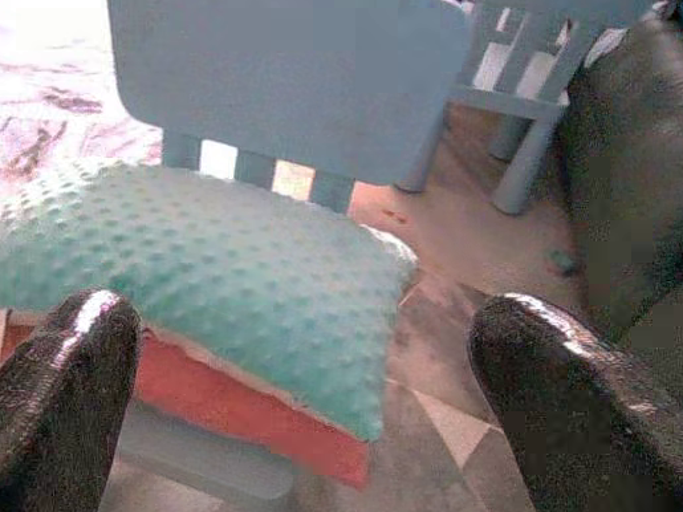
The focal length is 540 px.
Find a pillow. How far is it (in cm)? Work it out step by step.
Location: (191, 264)
Edges: (0, 221), (390, 338)
Apparent span = sqrt((390 - 0)**2 + (338 - 221)**2) = 407 px
True span ~ 36.9 cm
Distance from the camera = focal length * true span / apparent span = 540 * 36.9 / 407 = 49.0 cm
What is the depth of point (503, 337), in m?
0.092
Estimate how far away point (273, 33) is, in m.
0.537
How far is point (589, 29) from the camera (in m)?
1.036
